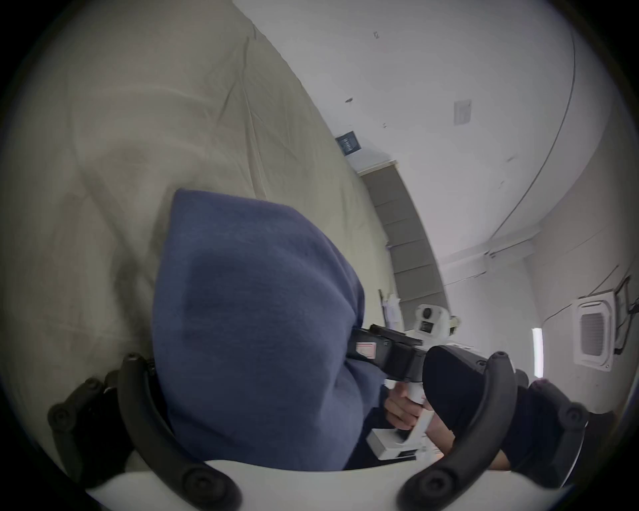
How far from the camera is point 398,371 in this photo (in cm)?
15.3

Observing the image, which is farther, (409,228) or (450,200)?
(450,200)

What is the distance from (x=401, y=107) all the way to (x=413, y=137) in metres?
0.28

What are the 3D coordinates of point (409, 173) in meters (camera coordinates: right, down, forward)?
(0.784, -0.725, 1.435)

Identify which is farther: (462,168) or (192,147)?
(462,168)

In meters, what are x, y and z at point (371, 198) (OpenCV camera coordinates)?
(0.349, -0.395, 1.215)

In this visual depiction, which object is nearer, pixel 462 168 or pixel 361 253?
pixel 361 253

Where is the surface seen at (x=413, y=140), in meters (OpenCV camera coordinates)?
(0.687, -0.847, 1.110)

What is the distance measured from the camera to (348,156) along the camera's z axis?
48.96 inches

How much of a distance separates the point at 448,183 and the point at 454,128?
26.69 inches

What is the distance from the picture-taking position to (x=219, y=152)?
0.12 m

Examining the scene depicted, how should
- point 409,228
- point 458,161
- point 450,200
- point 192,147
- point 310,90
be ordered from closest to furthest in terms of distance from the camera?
point 192,147
point 310,90
point 409,228
point 458,161
point 450,200

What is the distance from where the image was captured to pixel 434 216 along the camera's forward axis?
81.45 inches

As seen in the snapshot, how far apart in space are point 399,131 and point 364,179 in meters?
0.44

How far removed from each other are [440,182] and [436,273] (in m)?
1.16

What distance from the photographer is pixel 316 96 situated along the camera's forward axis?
79.5 cm

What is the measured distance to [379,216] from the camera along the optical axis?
45.30 inches

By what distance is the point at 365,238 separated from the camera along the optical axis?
630 millimetres

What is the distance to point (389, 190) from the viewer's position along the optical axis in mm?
1174

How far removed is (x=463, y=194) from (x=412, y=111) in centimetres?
131.1

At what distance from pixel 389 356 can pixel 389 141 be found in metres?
1.39

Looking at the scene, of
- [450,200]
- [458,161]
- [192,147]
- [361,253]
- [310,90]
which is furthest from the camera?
[450,200]

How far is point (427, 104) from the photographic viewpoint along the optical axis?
81.3 centimetres
